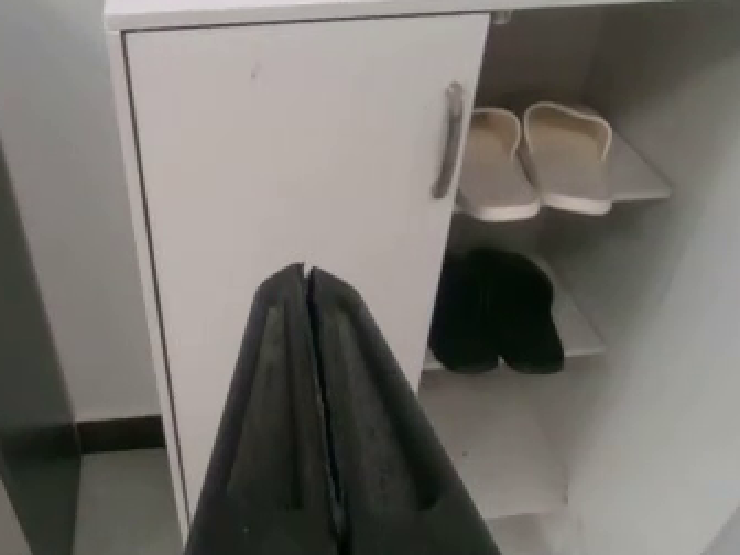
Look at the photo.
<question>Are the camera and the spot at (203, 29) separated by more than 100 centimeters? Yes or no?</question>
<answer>No</answer>
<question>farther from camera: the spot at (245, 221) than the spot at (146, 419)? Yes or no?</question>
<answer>No</answer>
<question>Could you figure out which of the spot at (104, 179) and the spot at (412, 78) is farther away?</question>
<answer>From the camera's viewpoint, the farther of the spot at (104, 179) and the spot at (412, 78) is the spot at (104, 179).</answer>
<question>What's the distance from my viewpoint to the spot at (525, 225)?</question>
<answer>In camera coordinates, the spot at (525, 225) has a depth of 102.7 centimeters.</answer>
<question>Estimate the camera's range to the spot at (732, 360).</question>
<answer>The scene depth at the spot at (732, 360) is 73.7 centimeters.</answer>
